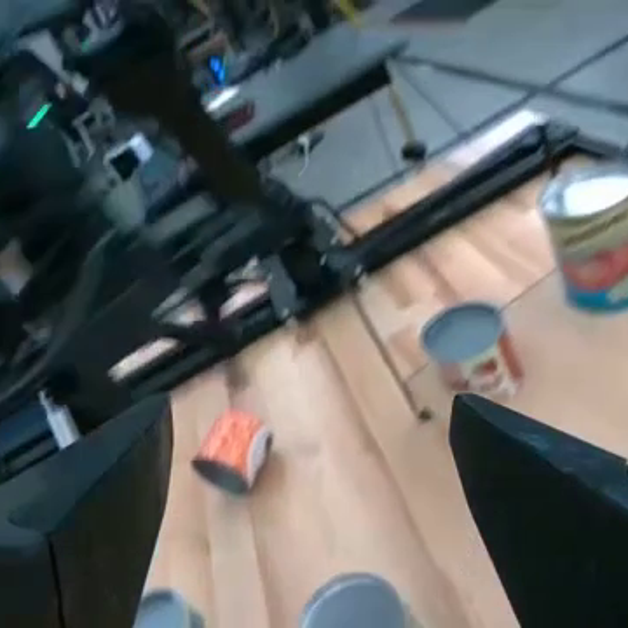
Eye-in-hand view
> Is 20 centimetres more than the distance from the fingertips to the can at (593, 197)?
nope
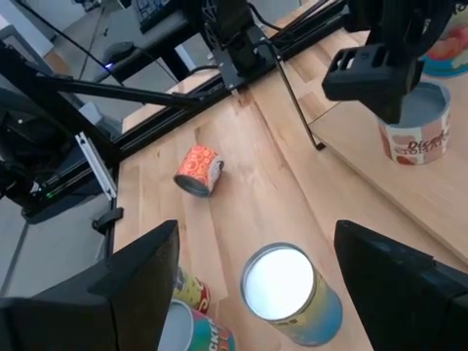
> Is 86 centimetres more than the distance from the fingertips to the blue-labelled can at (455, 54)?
yep
